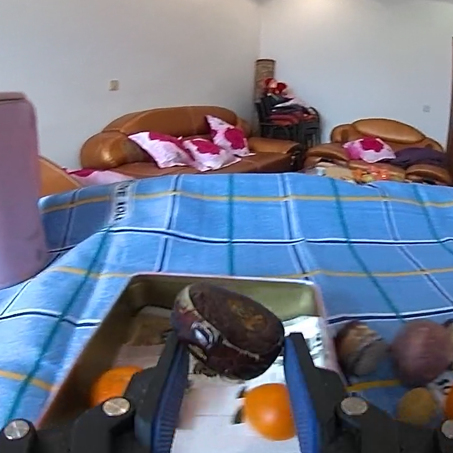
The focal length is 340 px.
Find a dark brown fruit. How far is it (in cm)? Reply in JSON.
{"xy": [228, 330], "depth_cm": 10.3}
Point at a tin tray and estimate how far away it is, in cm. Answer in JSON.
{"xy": [90, 349], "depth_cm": 19.3}
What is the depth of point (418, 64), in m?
3.227
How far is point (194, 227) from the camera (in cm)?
42.2
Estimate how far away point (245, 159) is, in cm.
293.3
